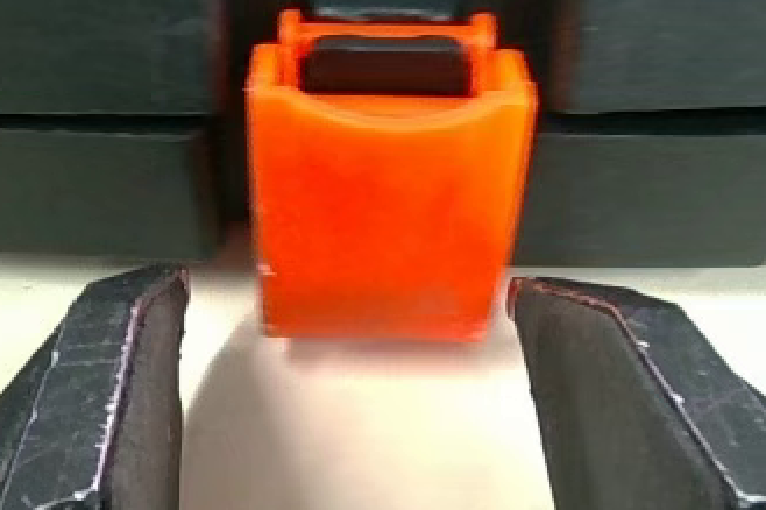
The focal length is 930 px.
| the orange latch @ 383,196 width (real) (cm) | 2.9 |
